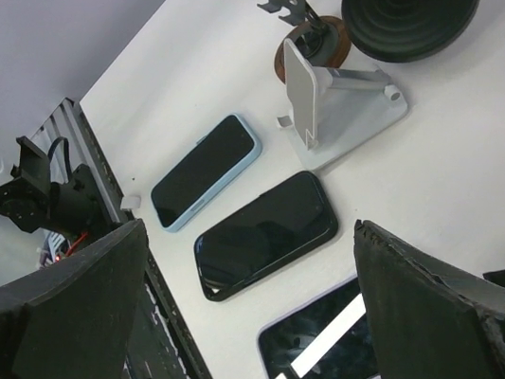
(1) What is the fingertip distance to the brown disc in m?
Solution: 0.336 m
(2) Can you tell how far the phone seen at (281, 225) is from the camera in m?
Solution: 0.385 m
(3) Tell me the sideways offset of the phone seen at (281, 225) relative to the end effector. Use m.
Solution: right by 0.028 m
